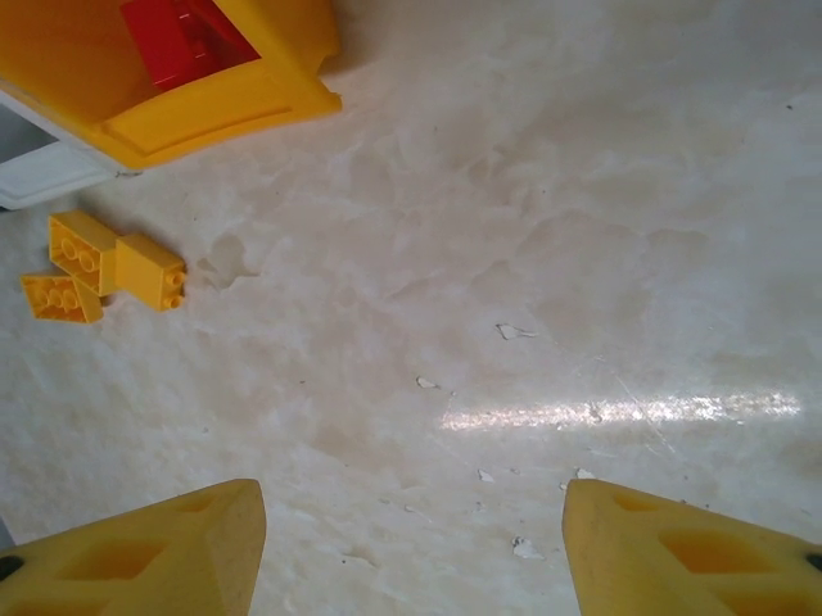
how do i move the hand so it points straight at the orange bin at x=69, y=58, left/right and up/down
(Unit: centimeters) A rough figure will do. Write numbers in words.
fourteen centimetres to the left and eight centimetres up

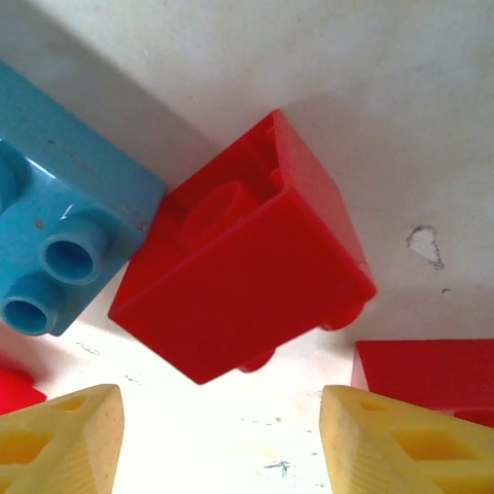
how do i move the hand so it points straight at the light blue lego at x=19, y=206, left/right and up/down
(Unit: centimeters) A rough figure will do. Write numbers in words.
three centimetres to the left and five centimetres up

